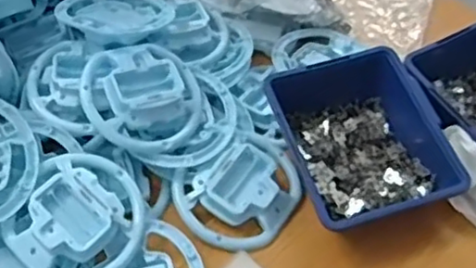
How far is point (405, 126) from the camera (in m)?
0.498
